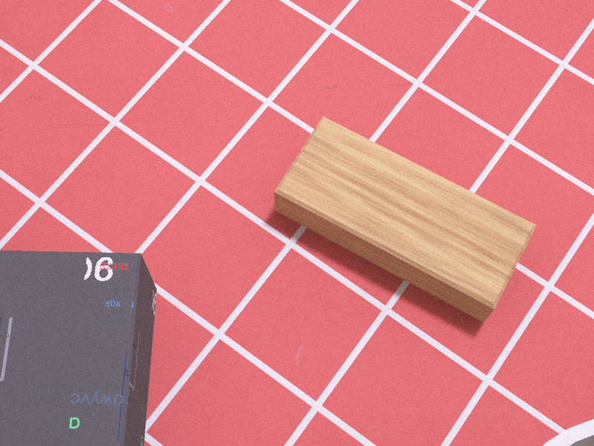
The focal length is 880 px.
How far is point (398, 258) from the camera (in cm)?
29.2
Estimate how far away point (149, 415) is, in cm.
28.8
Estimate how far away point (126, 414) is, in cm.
25.2
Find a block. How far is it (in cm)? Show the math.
Location: (404, 218)
Opposite edges: (295, 158), (511, 274)
Apparent size = √((511 − 295)² + (274 − 158)²) = 245 px
Actual size ≈ 8.2 cm
Depth = focal length × actual size / apparent size = 880 × 8.2 / 245 = 29.5 cm
